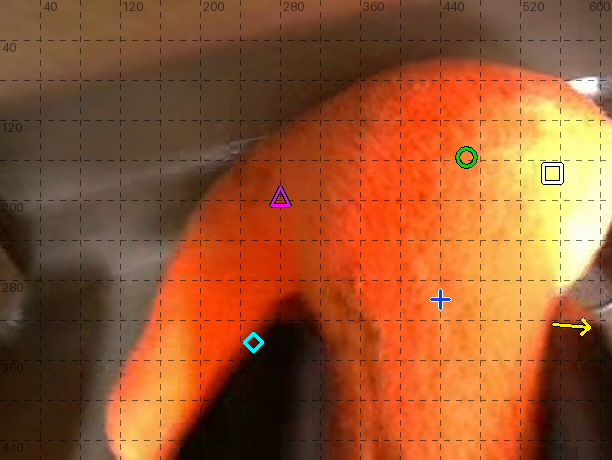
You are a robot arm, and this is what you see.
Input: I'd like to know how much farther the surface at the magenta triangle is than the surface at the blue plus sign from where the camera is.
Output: 1.0 inches.
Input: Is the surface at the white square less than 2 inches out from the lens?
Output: No.
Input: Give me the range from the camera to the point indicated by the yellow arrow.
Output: 3.0 inches.
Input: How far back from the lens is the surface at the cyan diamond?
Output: 3.2 inches.
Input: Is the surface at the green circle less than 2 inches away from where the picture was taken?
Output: No.
